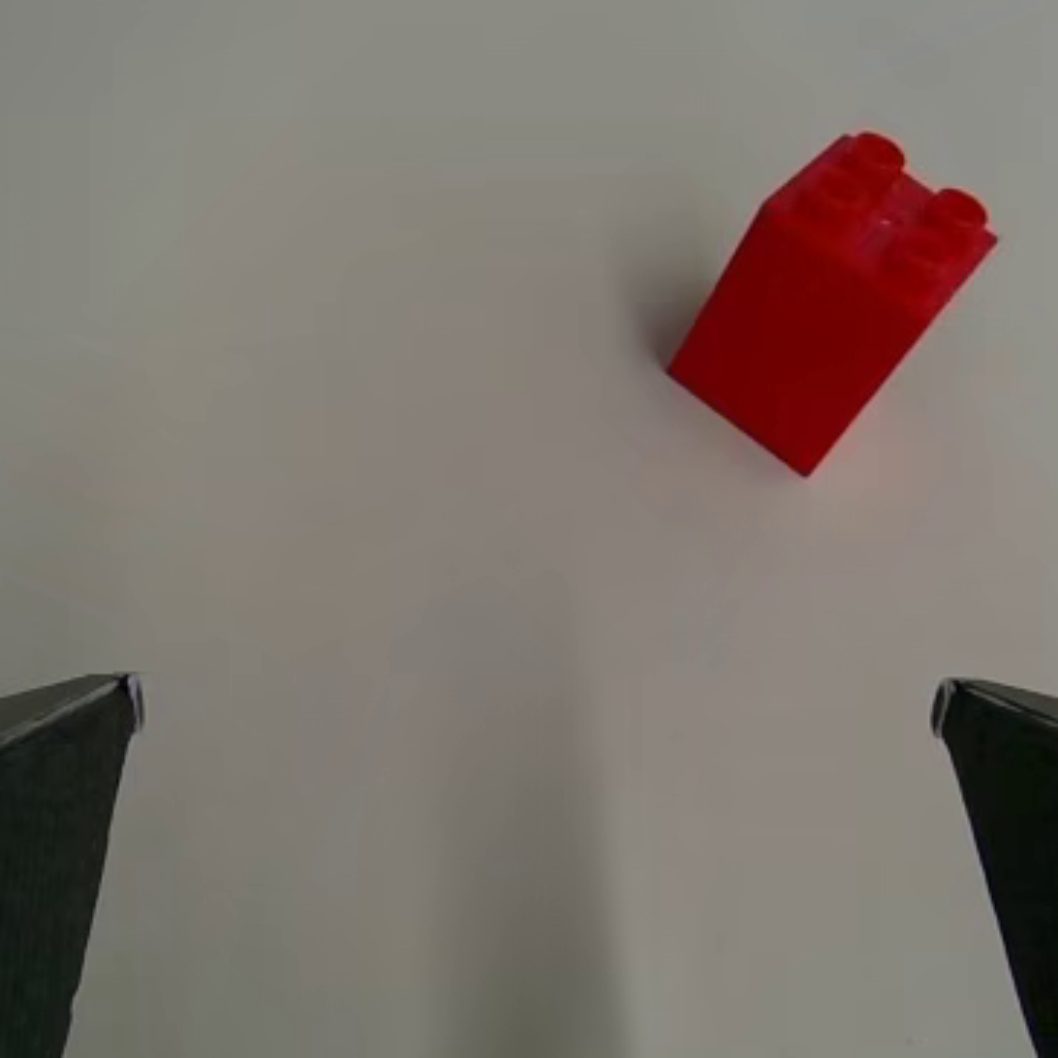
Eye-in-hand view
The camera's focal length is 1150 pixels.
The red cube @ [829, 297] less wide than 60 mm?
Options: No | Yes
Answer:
Yes
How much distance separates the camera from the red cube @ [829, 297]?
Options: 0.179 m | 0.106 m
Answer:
0.179 m
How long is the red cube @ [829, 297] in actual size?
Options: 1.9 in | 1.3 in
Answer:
1.9 in
